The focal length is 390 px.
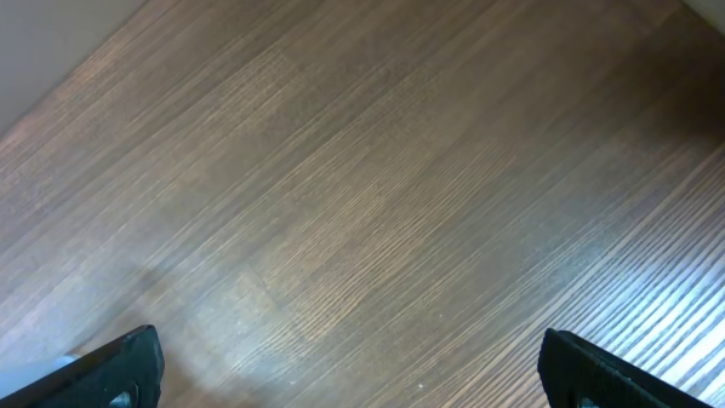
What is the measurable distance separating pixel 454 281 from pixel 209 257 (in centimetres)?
23.8

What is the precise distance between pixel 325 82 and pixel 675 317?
1.296ft

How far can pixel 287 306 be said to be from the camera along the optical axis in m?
0.377

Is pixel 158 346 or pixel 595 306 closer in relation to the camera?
pixel 158 346

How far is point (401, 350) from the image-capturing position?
366mm

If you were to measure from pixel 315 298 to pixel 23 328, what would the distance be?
0.299m

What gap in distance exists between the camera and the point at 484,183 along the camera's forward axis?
0.377m

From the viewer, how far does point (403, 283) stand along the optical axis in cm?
37.2

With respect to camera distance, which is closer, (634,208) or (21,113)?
(634,208)

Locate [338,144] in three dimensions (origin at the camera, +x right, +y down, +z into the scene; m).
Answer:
(-0.023, -0.059, 0.390)

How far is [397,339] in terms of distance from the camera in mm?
368

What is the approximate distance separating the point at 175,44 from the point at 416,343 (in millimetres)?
391

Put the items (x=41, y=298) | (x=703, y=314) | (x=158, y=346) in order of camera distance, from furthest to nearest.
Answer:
(x=41, y=298), (x=703, y=314), (x=158, y=346)

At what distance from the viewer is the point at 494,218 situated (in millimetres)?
373

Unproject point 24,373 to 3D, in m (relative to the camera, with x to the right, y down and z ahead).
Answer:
(-0.335, 0.168, 0.386)

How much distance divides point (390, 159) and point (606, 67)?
0.753 feet

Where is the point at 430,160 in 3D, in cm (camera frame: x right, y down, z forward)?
(6.6, -4.2, 38.2)

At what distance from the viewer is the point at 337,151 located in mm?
389

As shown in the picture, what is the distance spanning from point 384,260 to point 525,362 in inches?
6.21

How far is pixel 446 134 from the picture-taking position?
0.384 meters

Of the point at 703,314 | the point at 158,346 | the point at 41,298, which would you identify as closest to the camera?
the point at 158,346

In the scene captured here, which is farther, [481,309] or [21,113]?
[21,113]

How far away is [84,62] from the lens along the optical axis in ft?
1.362
